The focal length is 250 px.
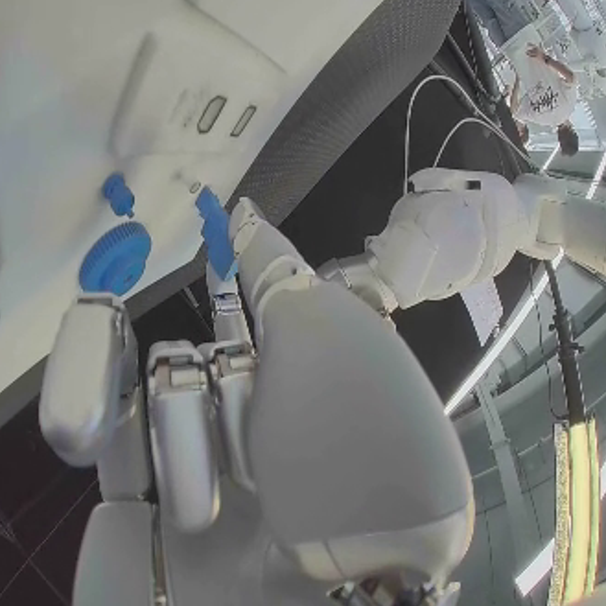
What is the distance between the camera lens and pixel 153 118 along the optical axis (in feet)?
0.315

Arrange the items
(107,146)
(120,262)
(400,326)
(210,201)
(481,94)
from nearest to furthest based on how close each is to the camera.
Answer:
(107,146)
(120,262)
(210,201)
(481,94)
(400,326)

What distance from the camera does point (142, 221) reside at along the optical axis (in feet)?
0.538

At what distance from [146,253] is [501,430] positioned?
113.90 inches

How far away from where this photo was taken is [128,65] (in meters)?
0.068

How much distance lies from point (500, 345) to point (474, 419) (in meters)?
0.996

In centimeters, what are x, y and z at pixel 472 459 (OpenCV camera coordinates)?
(194.0, 139.2, 222.4)

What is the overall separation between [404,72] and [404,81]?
0.055 meters

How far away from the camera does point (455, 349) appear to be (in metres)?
1.037

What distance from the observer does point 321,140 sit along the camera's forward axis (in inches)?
14.85

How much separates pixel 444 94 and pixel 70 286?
2.766ft

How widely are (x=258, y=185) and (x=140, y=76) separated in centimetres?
25.7

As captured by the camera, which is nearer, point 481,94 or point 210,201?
point 210,201

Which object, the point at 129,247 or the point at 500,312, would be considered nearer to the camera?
the point at 129,247

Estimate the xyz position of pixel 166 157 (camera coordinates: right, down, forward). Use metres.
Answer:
(-0.087, -0.077, 0.136)

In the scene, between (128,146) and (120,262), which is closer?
(128,146)

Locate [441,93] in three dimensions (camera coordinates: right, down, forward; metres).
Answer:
(0.395, -0.476, 0.551)

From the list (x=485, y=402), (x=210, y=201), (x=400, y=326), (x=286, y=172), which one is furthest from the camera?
(x=485, y=402)

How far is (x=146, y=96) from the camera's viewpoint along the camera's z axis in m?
0.083

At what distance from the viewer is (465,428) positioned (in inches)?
98.62

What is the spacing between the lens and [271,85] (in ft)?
0.506

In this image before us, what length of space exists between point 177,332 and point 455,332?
1.163 meters

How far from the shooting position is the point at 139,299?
0.873ft
